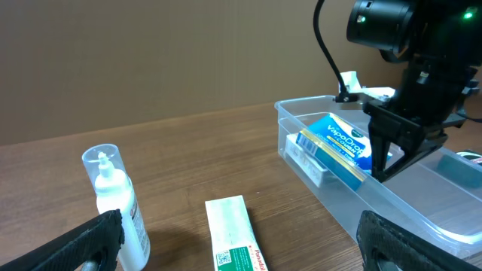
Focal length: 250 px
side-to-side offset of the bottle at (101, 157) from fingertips About 12.0 cm left, I think.
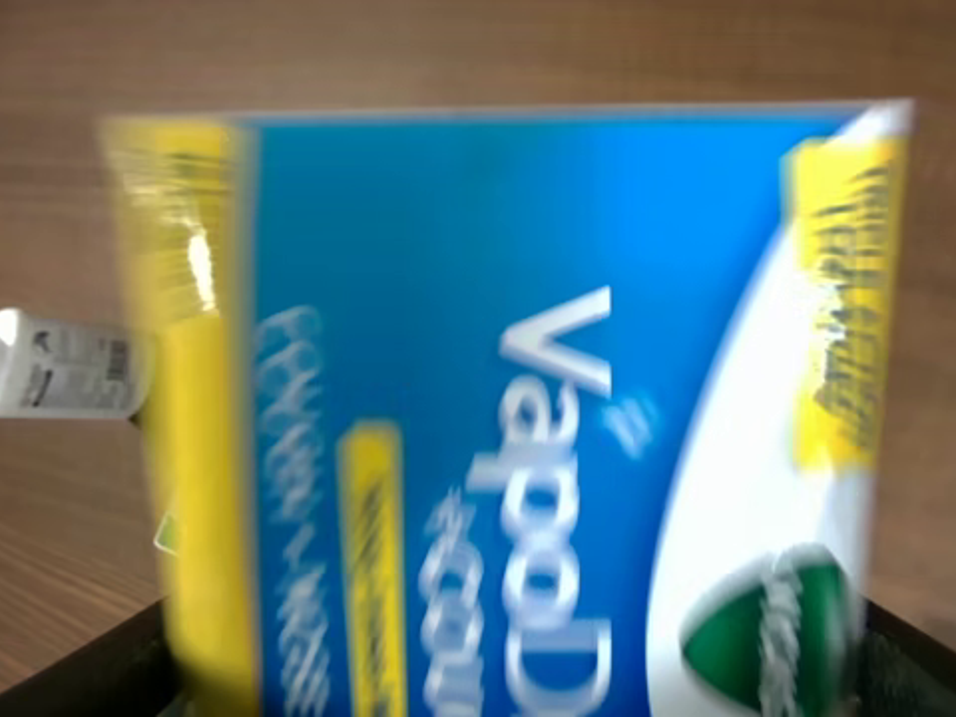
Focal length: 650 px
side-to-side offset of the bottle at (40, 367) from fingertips About 27.8 cm left, I think.
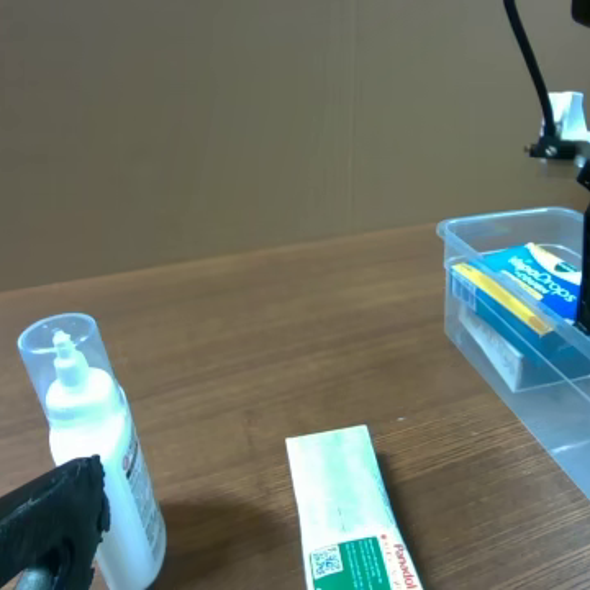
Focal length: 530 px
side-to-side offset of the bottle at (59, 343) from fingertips About 12.0 cm left, I think.
